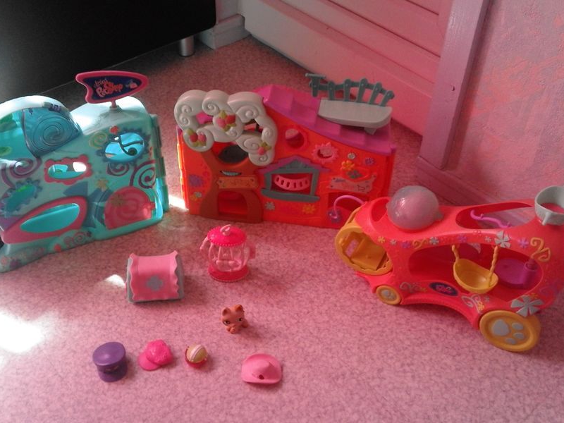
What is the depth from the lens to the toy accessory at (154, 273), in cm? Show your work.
Edges: (126, 277), (183, 277)
Actual size parallel to the image plane ≈ 8.1 cm
Size in the image = 183 - 126 = 57 px
Focal length ≈ 590 px
Distance from the camera = focal length · actual size / size in the image = 590 · 8.1 / 57 = 83.8 cm
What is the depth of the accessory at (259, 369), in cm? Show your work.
Edges: (241, 369), (282, 369)
Actual size parallel to the image plane ≈ 5.2 cm
Size in the image = 282 - 241 = 41 px
Distance from the camera = focal length · actual size / size in the image = 590 · 5.2 / 41 = 74.8 cm
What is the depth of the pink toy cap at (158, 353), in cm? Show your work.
Edges: (138, 361), (171, 349)
Actual size parallel to the image plane ≈ 4.5 cm
Size in the image = √((171 - 138)² + (361 - 349)²) = 35 px
Distance from the camera = focal length · actual size / size in the image = 590 · 4.5 / 35 = 75.9 cm
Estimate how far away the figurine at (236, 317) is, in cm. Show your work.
Edges: (230, 306), (237, 332)
Actual size parallel to the image plane ≈ 3.6 cm
Size in the image = √((237 - 230)² + (332 - 306)²) = 27 px
Distance from the camera = focal length · actual size / size in the image = 590 · 3.6 / 27 = 78.7 cm
